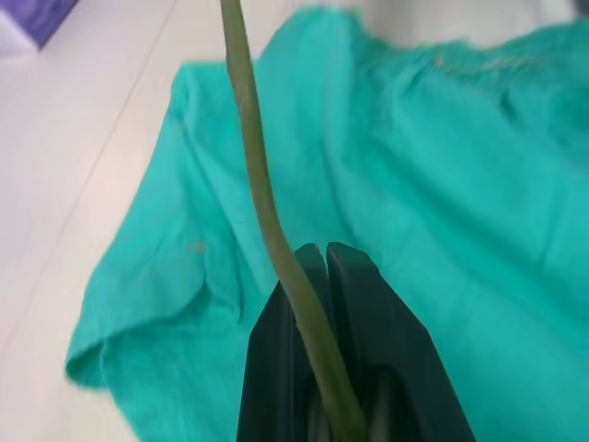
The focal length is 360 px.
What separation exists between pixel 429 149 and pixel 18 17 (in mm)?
503

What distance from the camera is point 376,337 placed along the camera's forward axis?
61 mm

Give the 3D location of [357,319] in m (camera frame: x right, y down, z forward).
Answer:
(0.011, 0.017, 0.064)

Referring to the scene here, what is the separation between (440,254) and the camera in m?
0.168

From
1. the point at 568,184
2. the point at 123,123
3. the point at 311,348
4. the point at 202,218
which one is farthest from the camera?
the point at 123,123

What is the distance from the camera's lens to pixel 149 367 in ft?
0.569

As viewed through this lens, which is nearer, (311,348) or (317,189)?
(311,348)

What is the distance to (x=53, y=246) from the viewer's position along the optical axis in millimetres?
265

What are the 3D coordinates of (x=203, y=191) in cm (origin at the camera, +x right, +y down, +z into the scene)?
(-5.7, -2.0, 22.8)

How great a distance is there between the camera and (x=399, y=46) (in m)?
0.278

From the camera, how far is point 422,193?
191 mm

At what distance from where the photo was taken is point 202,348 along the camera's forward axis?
0.183 metres

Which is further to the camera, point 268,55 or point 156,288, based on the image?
point 268,55

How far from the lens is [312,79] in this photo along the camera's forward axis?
0.777 ft

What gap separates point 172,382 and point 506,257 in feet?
0.545

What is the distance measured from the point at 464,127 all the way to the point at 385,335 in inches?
6.67

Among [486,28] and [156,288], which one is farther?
[486,28]

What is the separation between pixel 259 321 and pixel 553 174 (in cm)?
16.4

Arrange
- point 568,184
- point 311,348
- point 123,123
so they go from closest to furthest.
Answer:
point 311,348 → point 568,184 → point 123,123

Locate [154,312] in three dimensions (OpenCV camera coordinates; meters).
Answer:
(-0.069, 0.043, 0.177)

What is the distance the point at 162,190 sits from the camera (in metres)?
0.236

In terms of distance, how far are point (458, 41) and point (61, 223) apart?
1.065 ft

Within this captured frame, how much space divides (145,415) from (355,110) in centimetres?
19.9
